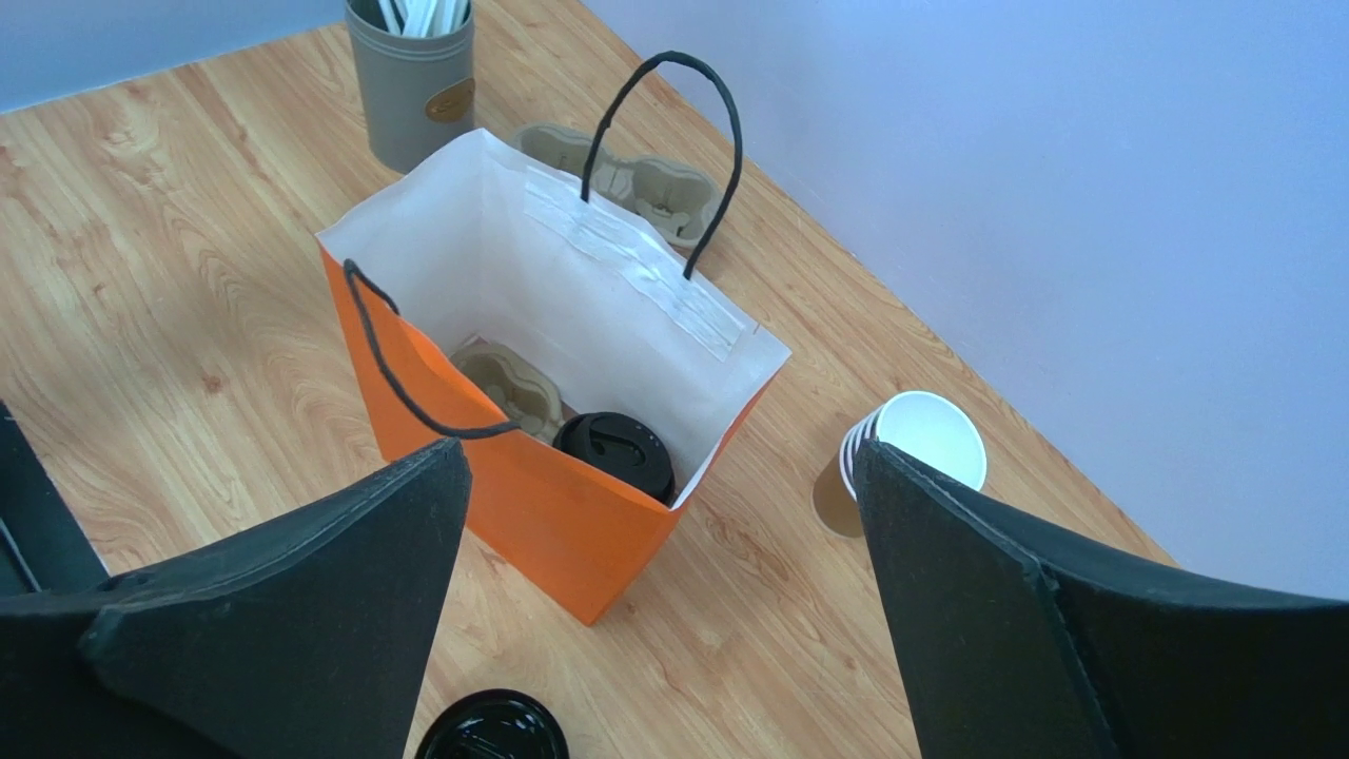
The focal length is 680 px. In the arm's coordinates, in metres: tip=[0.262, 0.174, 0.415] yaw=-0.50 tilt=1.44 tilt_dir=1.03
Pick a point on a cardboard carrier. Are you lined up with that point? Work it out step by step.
Cardboard carrier: pixel (506, 385)
Where the gripper would land if lowered straight down: (528, 687)
Offset right in the picture ≈ -0.043 m
Offset up in the picture ≈ 0.214 m
Picture right, in the arm's axes = (cos(yaw), sin(yaw)) = (cos(-0.50), sin(-0.50)) = (0.878, -0.479)
Picture up, in the arm's axes = (-sin(yaw), cos(yaw)) = (0.479, 0.878)
Move = offset right × picture right + offset up × picture up = -0.043 × (0.878, -0.479) + 0.214 × (0.479, 0.878) = (0.065, 0.208) m
Goal = tip + move = (0.262, 0.174) + (0.065, 0.208) = (0.327, 0.382) m
Distance to move = √(0.065² + 0.208²) = 0.218 m
Lined up (within 0.02 m)? 0.218 ≥ 0.02, so no
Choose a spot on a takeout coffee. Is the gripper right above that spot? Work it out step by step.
Takeout coffee: pixel (614, 453)
Where the gripper would land if lowered straight down: (528, 687)
Offset right in the picture ≈ 0.036 m
Offset up in the picture ≈ 0.129 m
Picture right, in the arm's axes = (cos(yaw), sin(yaw)) = (cos(-0.50), sin(-0.50)) = (0.878, -0.479)
Picture up, in the arm's axes = (-sin(yaw), cos(yaw)) = (0.479, 0.878)
Move = offset right × picture right + offset up × picture up = 0.036 × (0.878, -0.479) + 0.129 × (0.479, 0.878) = (0.093, 0.096) m
Goal = tip + move = (0.262, 0.174) + (0.093, 0.096) = (0.355, 0.270) m
Distance to move = √(0.093² + 0.096²) = 0.134 m
Lined up (within 0.02 m)? 0.134 ≥ 0.02, so no
